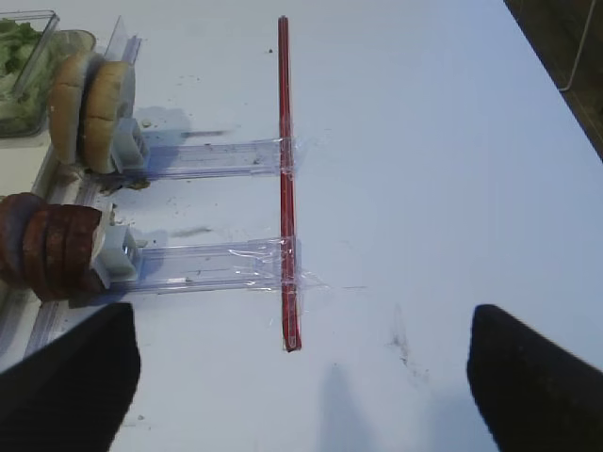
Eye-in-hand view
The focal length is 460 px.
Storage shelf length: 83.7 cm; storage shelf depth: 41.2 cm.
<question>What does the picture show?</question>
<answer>It shows a pale work surface with buns, brown patties and a container of greens along the left, and a red strip down the middle.</answer>
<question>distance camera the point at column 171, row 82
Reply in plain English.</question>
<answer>The z-distance from the camera to the point at column 171, row 82 is 0.44m.</answer>
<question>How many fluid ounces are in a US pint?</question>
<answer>There are 16 US fluid ounces in a US pint.</answer>
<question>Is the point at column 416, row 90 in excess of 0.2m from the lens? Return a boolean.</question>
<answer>True</answer>
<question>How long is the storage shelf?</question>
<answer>The storage shelf is 83.7 cm long.</answer>
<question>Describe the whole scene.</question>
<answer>A pale, slightly marked surface fills most of the view, with a thin red strip and clear plastic channels on it. Buns and round brown patties stand on edge at the left, each group next to a white block. A clear container of chopped greens sits in the top left corner, and dark rounded shapes show at the bottom corners.</answer>
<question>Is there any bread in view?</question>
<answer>Yes, there are buns at the upper left.</answer>
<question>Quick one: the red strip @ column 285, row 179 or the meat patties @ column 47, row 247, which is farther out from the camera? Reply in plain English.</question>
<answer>Comparing how far the meat patties @ column 47, row 247 and the red strip @ column 285, row 179 are from the camera, the farther is the red strip.</answer>
